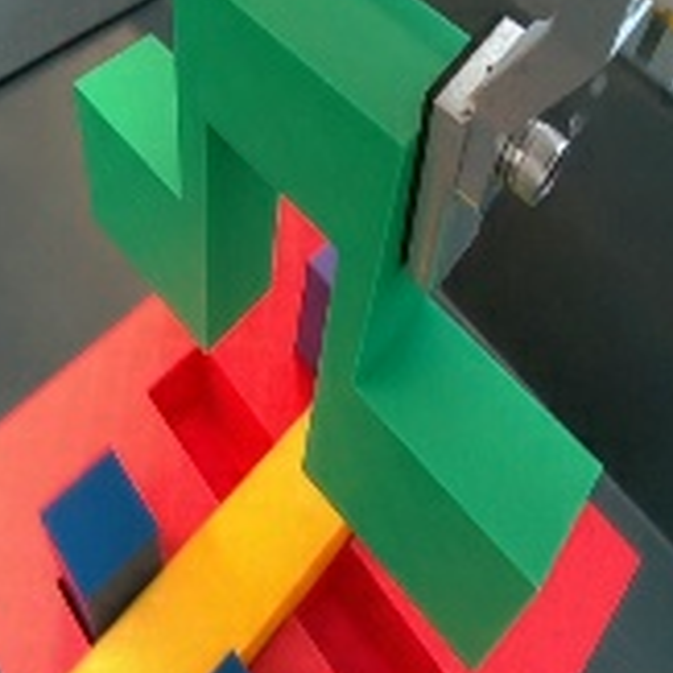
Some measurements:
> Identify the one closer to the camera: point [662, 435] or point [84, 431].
point [84, 431]
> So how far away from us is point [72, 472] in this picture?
11.0 inches
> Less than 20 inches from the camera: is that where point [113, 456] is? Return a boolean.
true
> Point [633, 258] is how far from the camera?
13.5 inches
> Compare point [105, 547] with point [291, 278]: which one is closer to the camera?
point [105, 547]
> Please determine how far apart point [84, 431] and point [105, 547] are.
3.3 inches
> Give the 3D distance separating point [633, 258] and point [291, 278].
7.0 inches
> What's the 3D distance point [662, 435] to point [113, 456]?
11.3 inches
